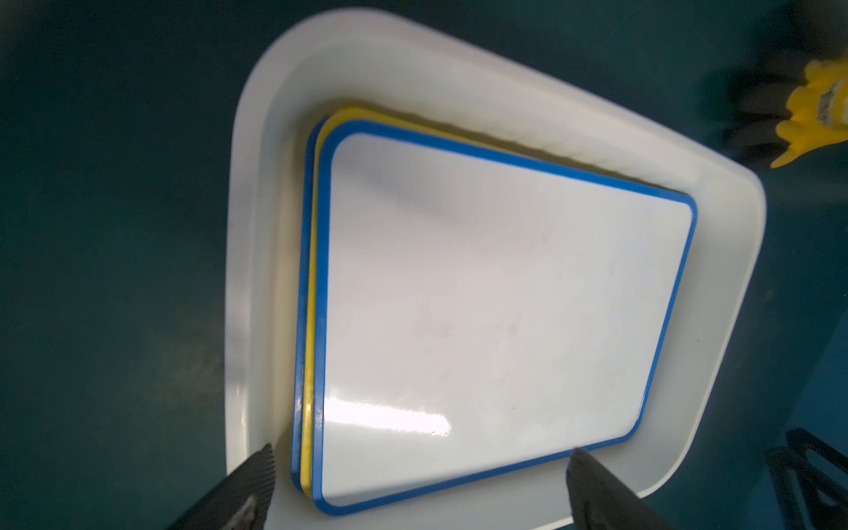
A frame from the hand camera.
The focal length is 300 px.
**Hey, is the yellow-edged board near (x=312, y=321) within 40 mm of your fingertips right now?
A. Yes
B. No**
B

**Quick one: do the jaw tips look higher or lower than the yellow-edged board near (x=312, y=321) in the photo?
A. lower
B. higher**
A

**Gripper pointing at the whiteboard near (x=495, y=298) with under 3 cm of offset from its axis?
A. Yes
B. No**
B

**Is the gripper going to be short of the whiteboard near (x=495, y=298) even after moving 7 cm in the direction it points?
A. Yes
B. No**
A

